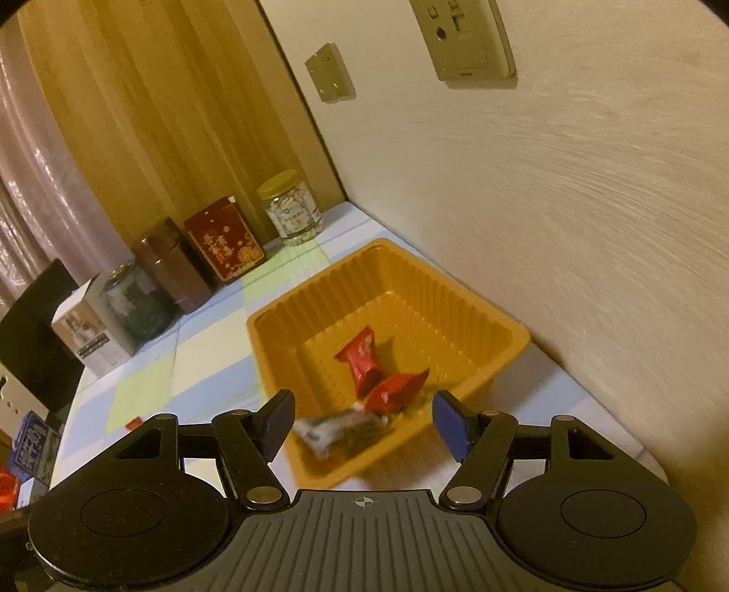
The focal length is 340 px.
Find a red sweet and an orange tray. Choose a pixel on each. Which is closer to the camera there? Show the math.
Red sweet: pixel (396, 391), depth ≈ 29.1 cm
Orange tray: pixel (426, 321), depth ≈ 39.6 cm
Depths: 29.1 < 39.6
Closer: red sweet
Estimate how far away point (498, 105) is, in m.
0.190
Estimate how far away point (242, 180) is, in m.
0.672
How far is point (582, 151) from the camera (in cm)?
15.0
